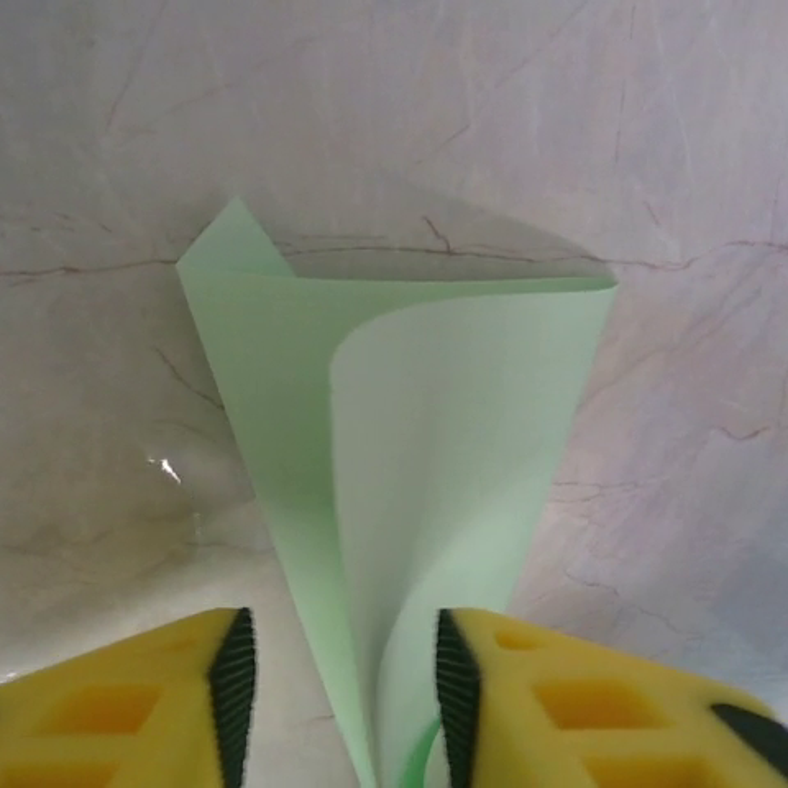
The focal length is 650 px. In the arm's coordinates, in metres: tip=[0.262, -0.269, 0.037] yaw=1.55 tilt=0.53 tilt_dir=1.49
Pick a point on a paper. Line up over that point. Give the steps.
Paper: pixel (401, 411)
Spot straight below the gripper: (285, 563)
Gap right in the picture ≈ 0.020 m
Gap up in the picture ≈ 0.024 m
Picture right, in the arm's axes = (cos(yaw), sin(yaw)) = (cos(1.55), sin(1.55)) = (0.021, 1.000)
Picture up, in the arm's axes = (-sin(yaw), cos(yaw)) = (-1.000, 0.021)
Move = gap right × picture right + gap up × picture up = 0.020 × (0.021, 1.000) + 0.024 × (-1.000, 0.021) = (-0.024, 0.021) m
New position = tip + move = (0.262, -0.269) + (-0.024, 0.021) = (0.238, -0.248) m
Length of the move = √((-0.024)² + 0.021²) = 0.032 m
Already lined up (within 0.02 m)? 0.032 ≥ 0.02, so no
